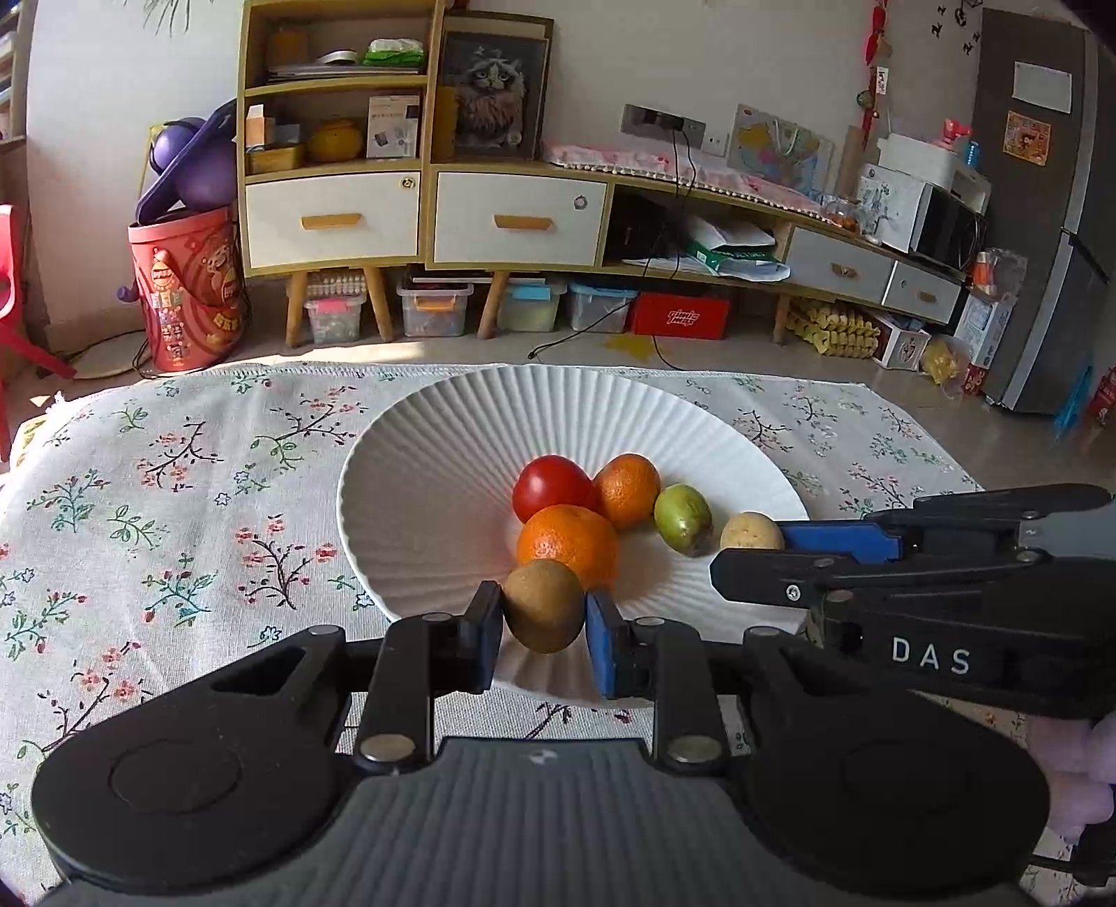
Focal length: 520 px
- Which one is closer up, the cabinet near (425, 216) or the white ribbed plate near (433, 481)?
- It looks like the white ribbed plate is nearer.
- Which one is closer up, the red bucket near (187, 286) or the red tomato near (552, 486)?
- It looks like the red tomato is nearer.
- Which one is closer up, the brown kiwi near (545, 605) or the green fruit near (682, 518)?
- It looks like the brown kiwi is nearer.
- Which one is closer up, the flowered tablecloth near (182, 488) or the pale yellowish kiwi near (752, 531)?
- It looks like the pale yellowish kiwi is nearer.
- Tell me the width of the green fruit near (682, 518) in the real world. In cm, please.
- Roughly 2.6 cm.
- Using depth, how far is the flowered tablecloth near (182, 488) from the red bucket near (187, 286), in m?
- 0.893 m
